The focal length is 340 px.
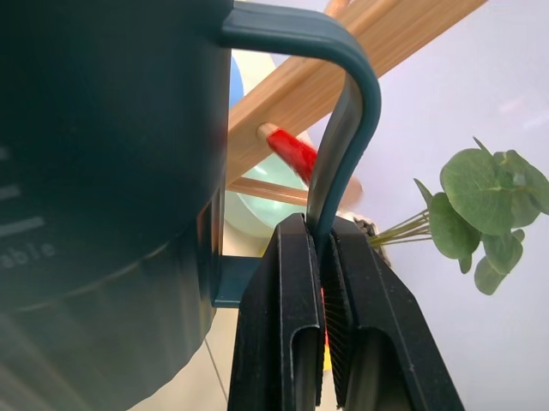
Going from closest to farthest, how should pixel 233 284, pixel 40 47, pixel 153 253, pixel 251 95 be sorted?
pixel 40 47 < pixel 153 253 < pixel 233 284 < pixel 251 95

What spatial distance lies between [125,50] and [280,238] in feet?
0.15

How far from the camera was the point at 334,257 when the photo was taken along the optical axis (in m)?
0.07

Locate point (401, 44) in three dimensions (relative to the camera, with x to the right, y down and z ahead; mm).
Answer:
(53, -65, 137)

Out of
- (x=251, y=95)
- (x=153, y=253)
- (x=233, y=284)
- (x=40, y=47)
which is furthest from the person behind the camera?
(x=251, y=95)

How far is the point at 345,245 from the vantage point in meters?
0.07

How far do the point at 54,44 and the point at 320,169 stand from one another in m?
0.05

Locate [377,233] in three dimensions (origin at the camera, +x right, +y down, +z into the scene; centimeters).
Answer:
(14.6, 3.8, 46.0)

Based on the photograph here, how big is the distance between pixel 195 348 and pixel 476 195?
299 millimetres

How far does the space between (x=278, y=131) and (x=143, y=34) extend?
95mm

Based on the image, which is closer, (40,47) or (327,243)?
(40,47)

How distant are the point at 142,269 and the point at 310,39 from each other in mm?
54

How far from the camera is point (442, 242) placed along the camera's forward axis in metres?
0.33

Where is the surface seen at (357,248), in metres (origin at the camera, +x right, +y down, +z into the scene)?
(0.019, 0.009, 0.073)

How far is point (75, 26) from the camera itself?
46mm

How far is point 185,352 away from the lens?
4.20 inches

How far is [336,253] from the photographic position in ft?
0.24

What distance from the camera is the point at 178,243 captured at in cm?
7.3

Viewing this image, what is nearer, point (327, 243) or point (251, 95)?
point (327, 243)

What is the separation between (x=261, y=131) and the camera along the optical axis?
0.15 meters

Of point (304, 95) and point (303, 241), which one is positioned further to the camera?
point (304, 95)

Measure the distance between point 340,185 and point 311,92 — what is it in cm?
8.9

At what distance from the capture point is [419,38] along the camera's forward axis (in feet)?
0.45
